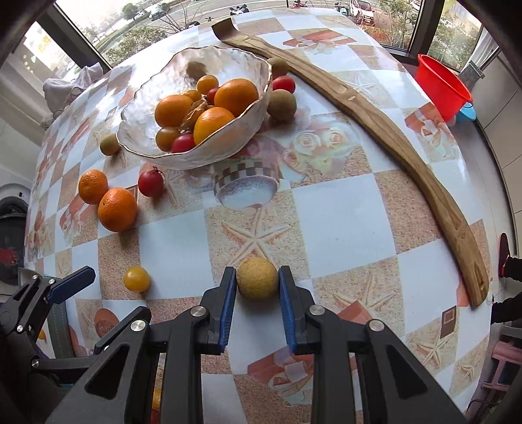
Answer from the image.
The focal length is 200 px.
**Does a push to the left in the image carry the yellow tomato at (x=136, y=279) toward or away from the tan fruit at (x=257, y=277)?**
away from

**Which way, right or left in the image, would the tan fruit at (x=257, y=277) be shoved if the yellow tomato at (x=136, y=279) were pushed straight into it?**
right

